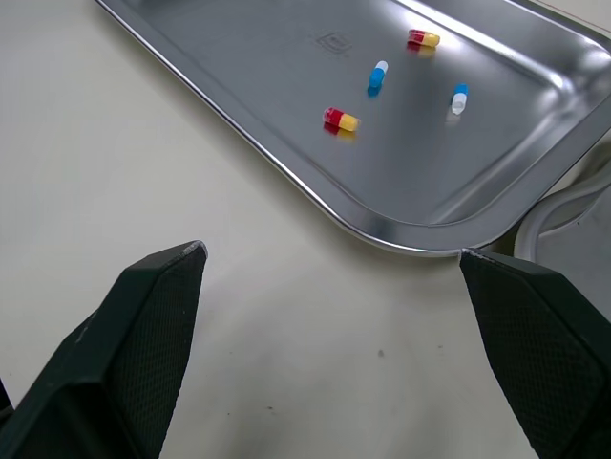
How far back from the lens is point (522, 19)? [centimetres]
22.6
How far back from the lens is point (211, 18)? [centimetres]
24.9
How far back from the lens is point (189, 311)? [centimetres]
8.9
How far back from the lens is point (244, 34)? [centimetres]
24.0
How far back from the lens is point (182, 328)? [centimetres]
8.3
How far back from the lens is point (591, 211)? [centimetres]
17.0
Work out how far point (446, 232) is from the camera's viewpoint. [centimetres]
13.3
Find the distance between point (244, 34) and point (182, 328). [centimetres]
21.8
